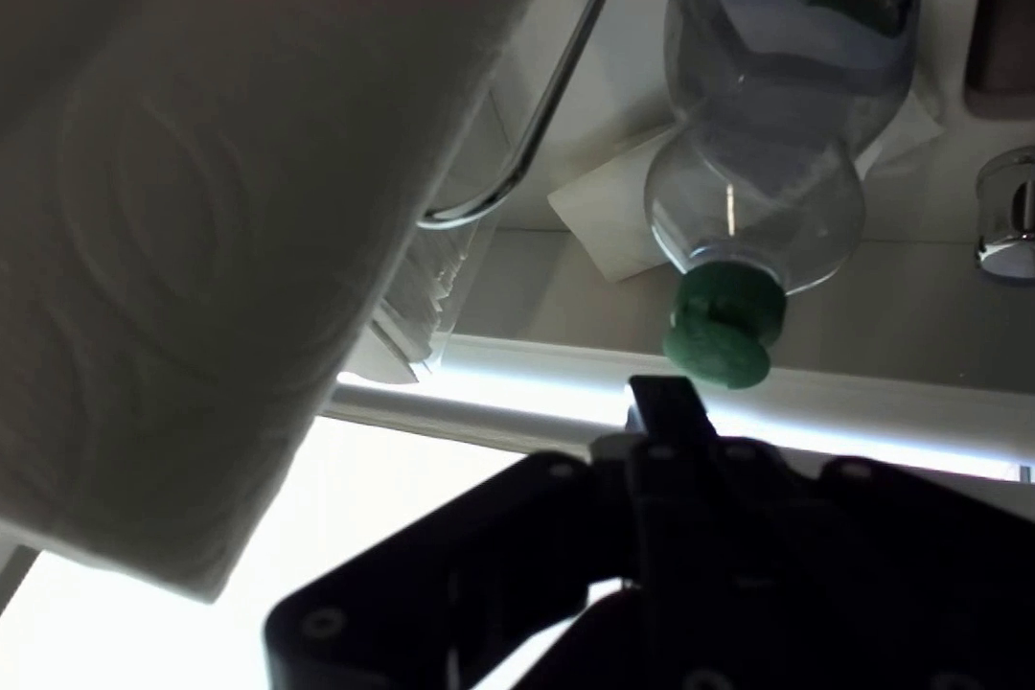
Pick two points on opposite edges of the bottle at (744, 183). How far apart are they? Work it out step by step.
Actual span: about 6.3 cm
Endpoints: (649, 172), (863, 198)
Apparent span = sqrt((863 - 649)^2 + (198 - 172)^2) = 216 px
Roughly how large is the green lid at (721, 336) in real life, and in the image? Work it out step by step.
Actual span: about 3.3 cm
Endpoints: (709, 380), (743, 264)
Apparent span = sqrt((743 - 709)^2 + (380 - 264)^2) = 121 px
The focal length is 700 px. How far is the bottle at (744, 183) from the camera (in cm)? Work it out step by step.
Depth = focal length * actual span / apparent span = 700 * 6.3 / 216 = 20.4 cm
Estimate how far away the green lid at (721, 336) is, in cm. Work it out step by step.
Depth = focal length * actual span / apparent span = 700 * 3.3 / 121 = 19.1 cm
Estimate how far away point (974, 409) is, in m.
0.414
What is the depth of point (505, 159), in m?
0.495
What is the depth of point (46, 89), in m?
0.086
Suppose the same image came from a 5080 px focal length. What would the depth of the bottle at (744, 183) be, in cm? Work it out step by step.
Depth = focal length * actual span / apparent span = 5080 * 6.3 / 216 = 148.2 cm
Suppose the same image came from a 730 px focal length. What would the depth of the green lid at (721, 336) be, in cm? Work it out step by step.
Depth = focal length * actual span / apparent span = 730 * 3.3 / 121 = 19.9 cm
